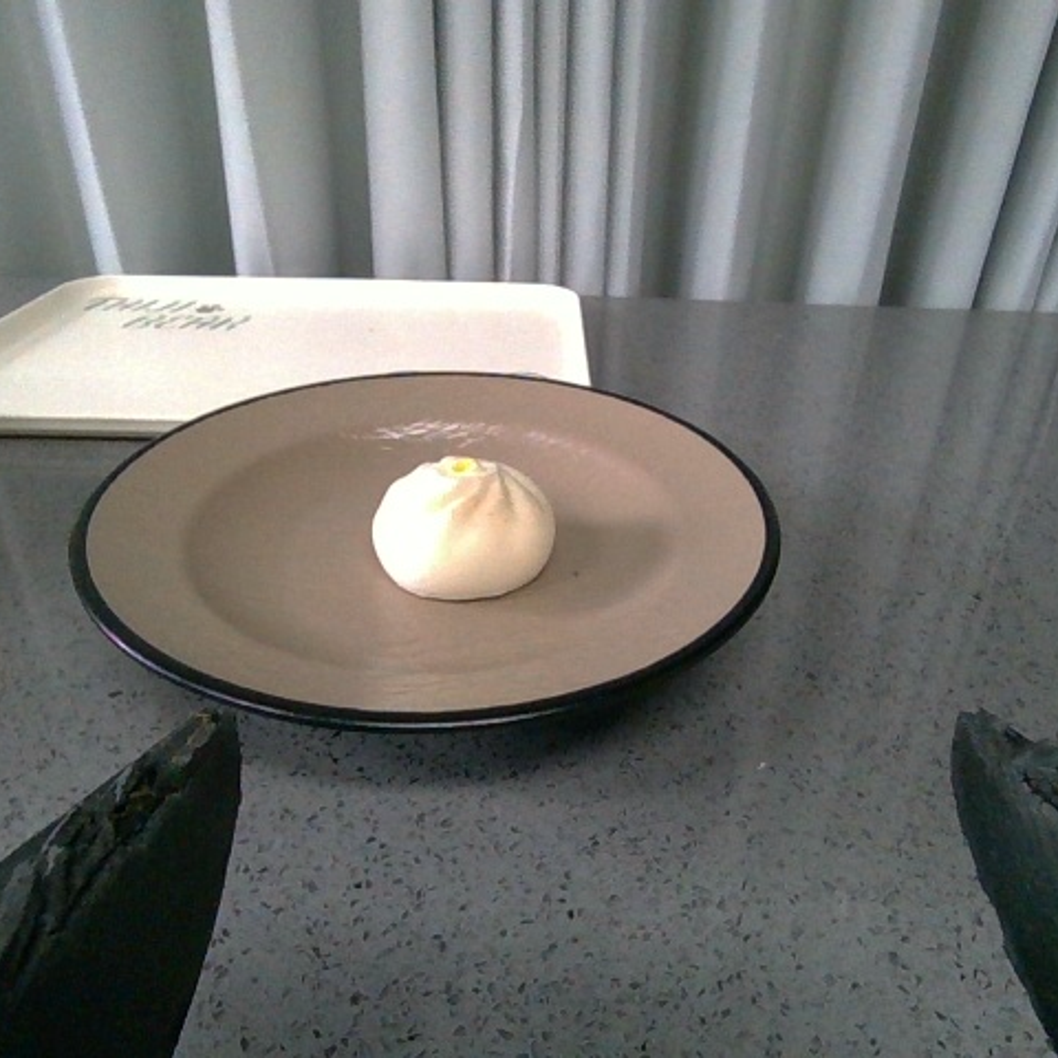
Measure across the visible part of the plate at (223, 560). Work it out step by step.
Physical span: about 21.0 cm
Edges: (71, 551), (776, 551)
Apparent span = 776 - 71 = 705 px
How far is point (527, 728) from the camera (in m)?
0.265
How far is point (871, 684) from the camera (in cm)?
28.5
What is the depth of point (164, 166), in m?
0.691
